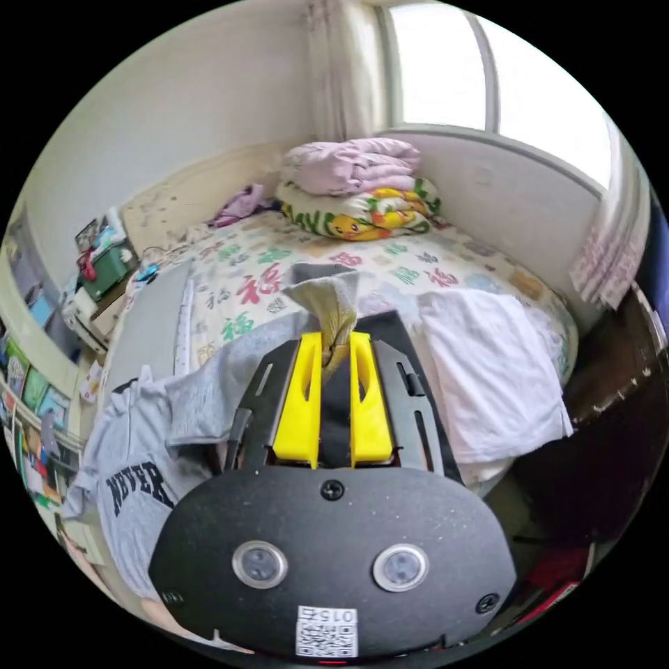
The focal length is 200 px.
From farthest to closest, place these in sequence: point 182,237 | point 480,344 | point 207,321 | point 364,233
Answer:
point 182,237 → point 364,233 → point 207,321 → point 480,344

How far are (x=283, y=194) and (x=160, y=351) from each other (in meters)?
1.479

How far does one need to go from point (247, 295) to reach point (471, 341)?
30.41 inches

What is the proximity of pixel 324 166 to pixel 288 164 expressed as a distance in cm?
61.3

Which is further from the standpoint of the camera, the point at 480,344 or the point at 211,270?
the point at 211,270

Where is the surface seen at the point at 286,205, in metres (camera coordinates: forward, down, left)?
(1.309, -1.041, 0.347)

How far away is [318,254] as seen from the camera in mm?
930

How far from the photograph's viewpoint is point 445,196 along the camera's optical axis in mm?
1051

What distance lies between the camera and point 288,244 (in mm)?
1041

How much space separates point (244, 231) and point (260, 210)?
0.580 m

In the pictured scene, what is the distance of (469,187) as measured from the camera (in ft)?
2.810

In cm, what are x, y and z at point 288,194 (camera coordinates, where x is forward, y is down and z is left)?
(128.9, -114.7, 33.0)

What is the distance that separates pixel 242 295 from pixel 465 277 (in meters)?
0.987

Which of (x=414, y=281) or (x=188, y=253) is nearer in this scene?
(x=414, y=281)

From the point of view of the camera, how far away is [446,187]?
3.287 ft

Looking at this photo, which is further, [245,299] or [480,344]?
[245,299]

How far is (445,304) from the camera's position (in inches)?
18.23

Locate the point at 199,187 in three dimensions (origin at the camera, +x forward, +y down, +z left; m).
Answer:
(1.380, -1.557, 1.335)

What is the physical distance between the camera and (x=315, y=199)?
3.352 feet

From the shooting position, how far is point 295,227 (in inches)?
47.61

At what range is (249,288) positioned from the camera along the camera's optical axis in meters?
0.782

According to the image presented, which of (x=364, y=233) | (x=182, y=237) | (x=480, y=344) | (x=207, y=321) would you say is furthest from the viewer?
(x=182, y=237)

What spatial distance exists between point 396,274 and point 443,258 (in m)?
0.333
